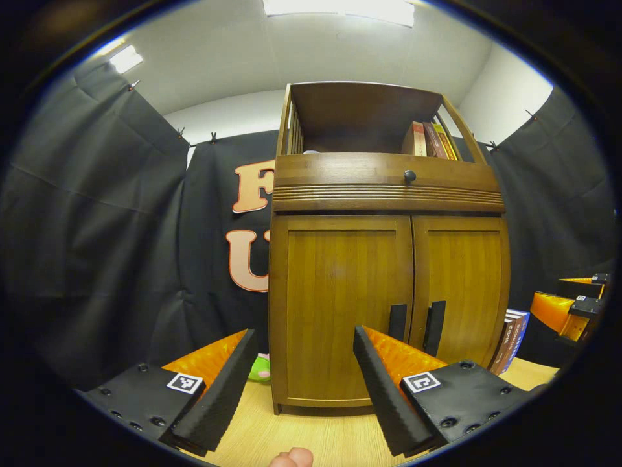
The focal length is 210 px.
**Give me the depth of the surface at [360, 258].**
0.387 m.

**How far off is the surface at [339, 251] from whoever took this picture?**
0.393 m.

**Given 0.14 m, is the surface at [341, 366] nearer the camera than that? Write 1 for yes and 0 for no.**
0

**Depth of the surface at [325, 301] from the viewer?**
0.379 m.

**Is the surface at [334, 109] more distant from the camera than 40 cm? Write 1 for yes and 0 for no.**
1

